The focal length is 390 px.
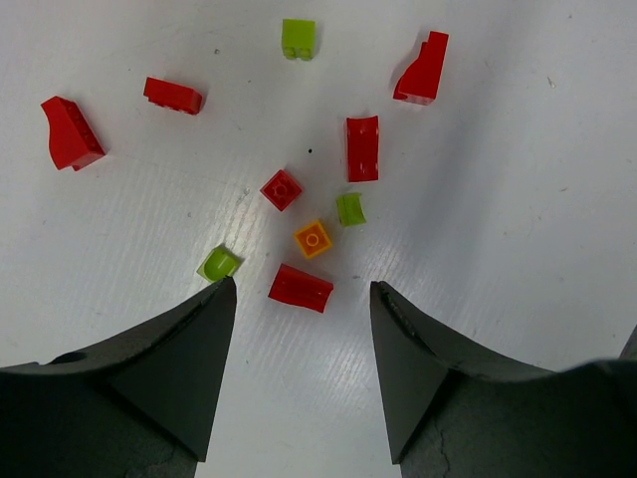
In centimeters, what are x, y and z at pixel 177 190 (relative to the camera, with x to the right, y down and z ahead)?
(-7.7, -2.8, 21.3)

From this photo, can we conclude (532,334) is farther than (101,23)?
Yes

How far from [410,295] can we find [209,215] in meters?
0.122

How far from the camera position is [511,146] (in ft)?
0.696

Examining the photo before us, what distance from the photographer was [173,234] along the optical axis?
0.217 metres

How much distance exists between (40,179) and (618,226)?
324 mm

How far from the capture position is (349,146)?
0.200m

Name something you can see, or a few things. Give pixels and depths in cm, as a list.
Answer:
- white counter (518,199): 21.6 cm
- flat red brick (311,293): 21.2 cm

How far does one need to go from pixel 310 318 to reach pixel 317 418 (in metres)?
0.063

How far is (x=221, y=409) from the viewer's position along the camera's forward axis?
0.231m

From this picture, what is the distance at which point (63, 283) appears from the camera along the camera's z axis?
21.9 centimetres

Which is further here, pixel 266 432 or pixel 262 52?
pixel 266 432

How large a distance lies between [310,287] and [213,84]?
0.120 metres

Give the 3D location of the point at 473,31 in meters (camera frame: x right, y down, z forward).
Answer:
(0.083, -0.111, 0.204)

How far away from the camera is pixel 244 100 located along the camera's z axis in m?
0.208

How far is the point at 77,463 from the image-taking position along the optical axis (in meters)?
0.059

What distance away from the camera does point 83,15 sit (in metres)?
0.201

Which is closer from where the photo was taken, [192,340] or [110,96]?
[192,340]
